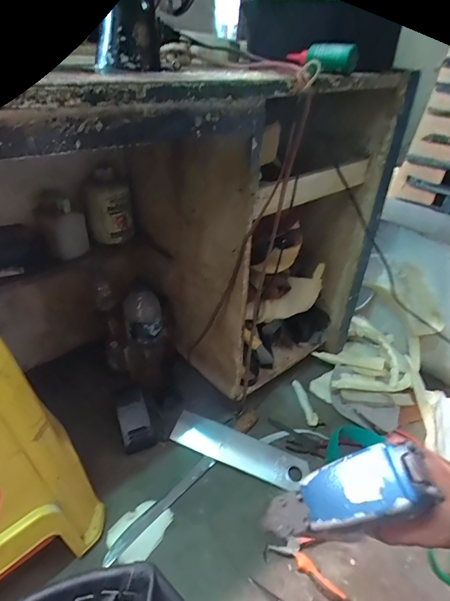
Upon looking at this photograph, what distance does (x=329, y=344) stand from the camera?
1.071 metres

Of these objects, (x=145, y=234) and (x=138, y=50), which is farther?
(x=145, y=234)

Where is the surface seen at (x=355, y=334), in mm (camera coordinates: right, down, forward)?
(409, 108, 1179)

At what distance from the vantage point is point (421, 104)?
718 millimetres

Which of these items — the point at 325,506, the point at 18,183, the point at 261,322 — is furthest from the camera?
the point at 261,322

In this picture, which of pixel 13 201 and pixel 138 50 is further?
pixel 13 201

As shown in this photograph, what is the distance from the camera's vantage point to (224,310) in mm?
774

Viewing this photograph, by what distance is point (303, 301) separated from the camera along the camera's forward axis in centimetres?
92.5

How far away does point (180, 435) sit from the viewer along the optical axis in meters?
0.840

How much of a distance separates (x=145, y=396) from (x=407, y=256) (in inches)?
29.66

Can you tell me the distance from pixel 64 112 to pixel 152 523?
69.0 centimetres

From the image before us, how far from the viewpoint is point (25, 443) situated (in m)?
0.512

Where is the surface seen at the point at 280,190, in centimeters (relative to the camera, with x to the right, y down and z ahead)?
(9.1, -18.1, 61.7)

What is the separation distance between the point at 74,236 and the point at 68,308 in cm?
23.8

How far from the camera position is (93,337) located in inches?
38.08

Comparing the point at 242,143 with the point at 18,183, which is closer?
the point at 242,143

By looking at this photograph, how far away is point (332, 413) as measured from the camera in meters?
0.940

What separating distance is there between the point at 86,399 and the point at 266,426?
1.588 ft

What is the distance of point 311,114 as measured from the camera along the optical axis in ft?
1.805

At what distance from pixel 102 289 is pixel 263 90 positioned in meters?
0.562

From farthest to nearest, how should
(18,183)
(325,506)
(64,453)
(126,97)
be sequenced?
(18,183), (64,453), (126,97), (325,506)

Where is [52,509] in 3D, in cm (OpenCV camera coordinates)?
(-26.8, 32.5, 58.4)

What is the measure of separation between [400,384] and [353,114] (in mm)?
738
